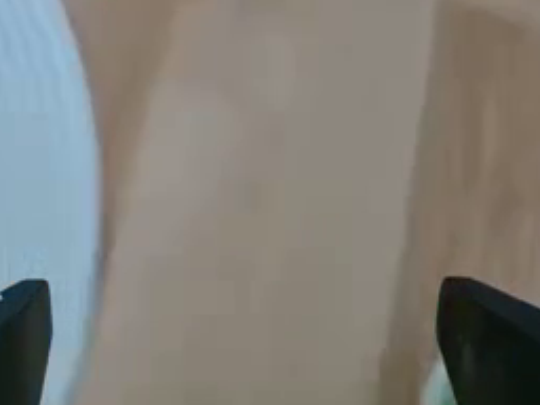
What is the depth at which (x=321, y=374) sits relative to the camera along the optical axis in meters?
0.203

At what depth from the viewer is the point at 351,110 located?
22.6 cm

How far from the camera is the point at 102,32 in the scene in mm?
217

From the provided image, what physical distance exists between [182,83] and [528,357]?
15.5 centimetres

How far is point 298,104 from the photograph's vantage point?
0.223m

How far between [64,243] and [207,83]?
69 mm

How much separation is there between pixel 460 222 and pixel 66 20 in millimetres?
141

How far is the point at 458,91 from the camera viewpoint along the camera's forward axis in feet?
0.769

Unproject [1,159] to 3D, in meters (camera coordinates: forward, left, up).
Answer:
(0.198, 0.081, 0.013)

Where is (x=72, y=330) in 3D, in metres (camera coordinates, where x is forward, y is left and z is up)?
(0.190, 0.056, -0.036)

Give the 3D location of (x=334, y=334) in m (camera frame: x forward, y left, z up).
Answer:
(0.207, -0.018, -0.039)

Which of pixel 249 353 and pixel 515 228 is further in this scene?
pixel 515 228

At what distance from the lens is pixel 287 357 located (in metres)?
0.202

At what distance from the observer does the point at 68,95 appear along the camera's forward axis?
0.680 ft

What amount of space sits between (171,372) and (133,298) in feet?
0.078

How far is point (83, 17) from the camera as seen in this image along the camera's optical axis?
21.8 cm

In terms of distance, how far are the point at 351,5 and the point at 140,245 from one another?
4.29 inches

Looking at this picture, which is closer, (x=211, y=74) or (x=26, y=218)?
(x=26, y=218)

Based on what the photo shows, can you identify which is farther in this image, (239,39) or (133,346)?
(239,39)

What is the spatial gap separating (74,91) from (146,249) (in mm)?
55

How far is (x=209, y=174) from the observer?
0.212 meters
